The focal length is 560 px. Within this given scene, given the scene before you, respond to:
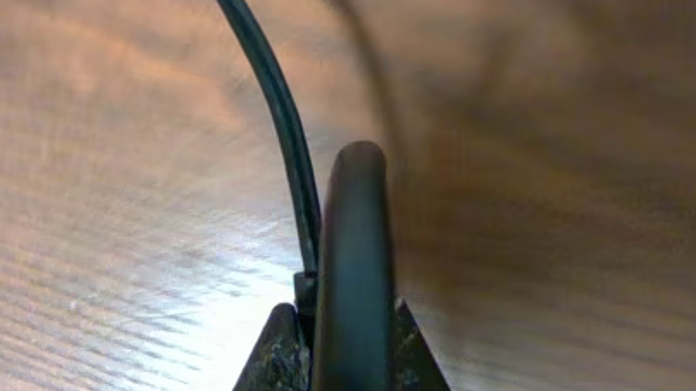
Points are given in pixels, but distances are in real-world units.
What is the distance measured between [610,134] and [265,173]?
3.13 inches

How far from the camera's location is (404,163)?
0.133 meters

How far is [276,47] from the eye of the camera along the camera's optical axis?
0.136 m

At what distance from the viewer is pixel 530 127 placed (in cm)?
12.8

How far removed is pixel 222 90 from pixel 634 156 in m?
0.097

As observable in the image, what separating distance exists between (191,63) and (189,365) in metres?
0.076

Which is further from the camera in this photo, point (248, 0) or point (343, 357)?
point (248, 0)

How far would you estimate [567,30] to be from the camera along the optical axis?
0.416ft

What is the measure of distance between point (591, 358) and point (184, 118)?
11.0cm

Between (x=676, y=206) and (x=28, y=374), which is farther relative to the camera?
(x=28, y=374)

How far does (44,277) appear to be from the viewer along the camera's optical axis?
0.481 feet

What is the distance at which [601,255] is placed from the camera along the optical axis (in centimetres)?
12.7

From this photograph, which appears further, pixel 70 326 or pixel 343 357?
pixel 70 326

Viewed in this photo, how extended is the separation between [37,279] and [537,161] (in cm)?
13.0

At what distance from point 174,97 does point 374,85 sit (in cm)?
5.1

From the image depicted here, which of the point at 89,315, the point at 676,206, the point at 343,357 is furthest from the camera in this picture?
the point at 89,315

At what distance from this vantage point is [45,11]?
0.145 m

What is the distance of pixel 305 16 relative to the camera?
5.31 inches

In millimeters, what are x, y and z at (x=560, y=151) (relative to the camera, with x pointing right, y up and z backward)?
(47, 10, -128)

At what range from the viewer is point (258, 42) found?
0.442 ft

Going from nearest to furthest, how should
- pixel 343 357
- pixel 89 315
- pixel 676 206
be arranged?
pixel 343 357 → pixel 676 206 → pixel 89 315

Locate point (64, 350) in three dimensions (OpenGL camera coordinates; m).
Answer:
(-0.074, -0.041, -0.146)

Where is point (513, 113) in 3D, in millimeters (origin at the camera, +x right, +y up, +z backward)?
(38, 19, -129)
